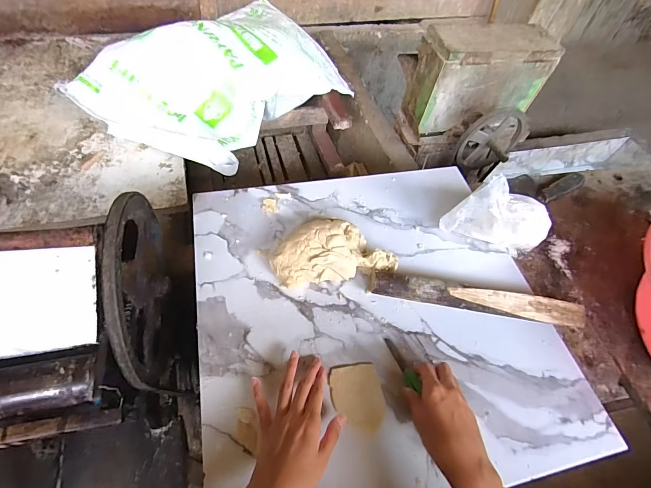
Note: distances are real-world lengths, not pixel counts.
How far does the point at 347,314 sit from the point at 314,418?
157mm

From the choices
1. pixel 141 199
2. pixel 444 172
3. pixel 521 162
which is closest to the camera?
pixel 141 199

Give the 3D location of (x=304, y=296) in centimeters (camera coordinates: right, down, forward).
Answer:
(-3.1, 7.5, 51.4)

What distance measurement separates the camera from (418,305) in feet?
1.703

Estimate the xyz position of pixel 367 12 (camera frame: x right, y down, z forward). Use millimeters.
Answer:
(177, -971, 1505)

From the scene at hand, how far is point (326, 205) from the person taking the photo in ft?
2.021

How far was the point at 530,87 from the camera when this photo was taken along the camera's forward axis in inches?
39.18

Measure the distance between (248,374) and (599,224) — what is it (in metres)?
0.687

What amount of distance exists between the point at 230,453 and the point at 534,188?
2.200ft

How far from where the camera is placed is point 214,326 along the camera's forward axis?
0.477 metres

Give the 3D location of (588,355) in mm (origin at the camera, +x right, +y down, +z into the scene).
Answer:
(379, 160, 517)

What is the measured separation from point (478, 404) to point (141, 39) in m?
1.031

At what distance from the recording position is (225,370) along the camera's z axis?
447 millimetres

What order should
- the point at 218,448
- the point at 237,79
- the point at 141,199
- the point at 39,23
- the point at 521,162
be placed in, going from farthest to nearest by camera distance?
the point at 521,162 > the point at 39,23 > the point at 237,79 > the point at 141,199 > the point at 218,448

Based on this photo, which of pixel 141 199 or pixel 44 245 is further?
pixel 141 199

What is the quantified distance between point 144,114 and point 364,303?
2.432 feet

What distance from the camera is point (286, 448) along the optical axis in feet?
1.175

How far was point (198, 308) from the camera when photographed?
489 millimetres

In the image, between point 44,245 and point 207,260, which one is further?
point 207,260

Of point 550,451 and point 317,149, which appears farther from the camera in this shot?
point 317,149

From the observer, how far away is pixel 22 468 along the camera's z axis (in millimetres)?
544

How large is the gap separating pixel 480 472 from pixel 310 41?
111.4 centimetres

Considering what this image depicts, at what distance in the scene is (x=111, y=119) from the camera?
2.818 ft
